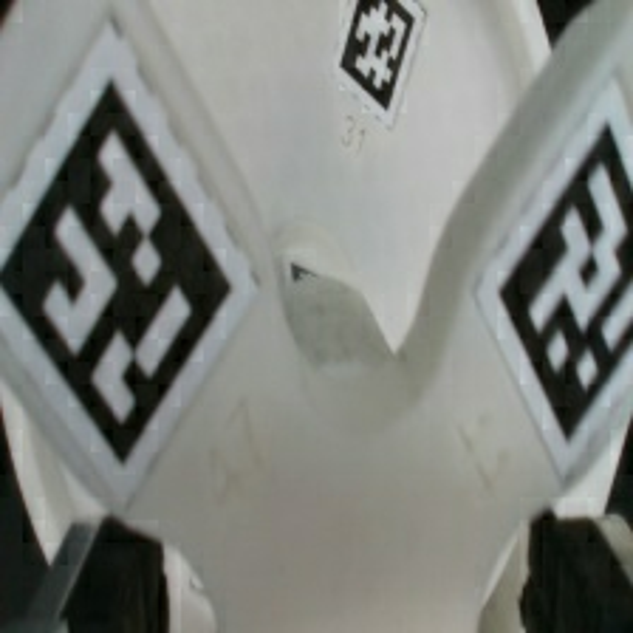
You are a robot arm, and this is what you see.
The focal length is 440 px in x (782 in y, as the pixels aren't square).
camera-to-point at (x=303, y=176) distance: 16.3 cm
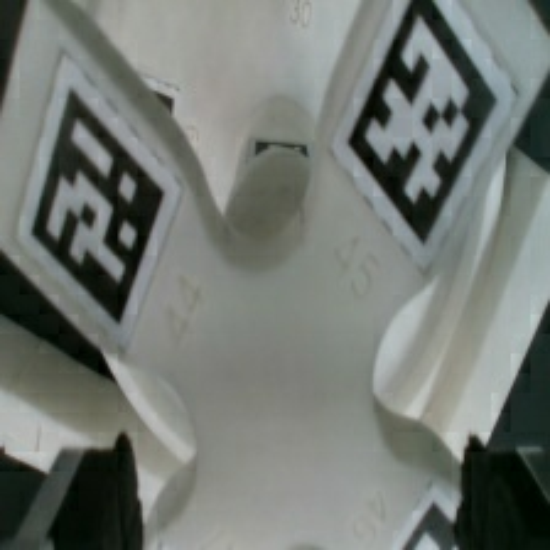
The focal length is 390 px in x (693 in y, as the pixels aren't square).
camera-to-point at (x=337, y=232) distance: 7.8 cm
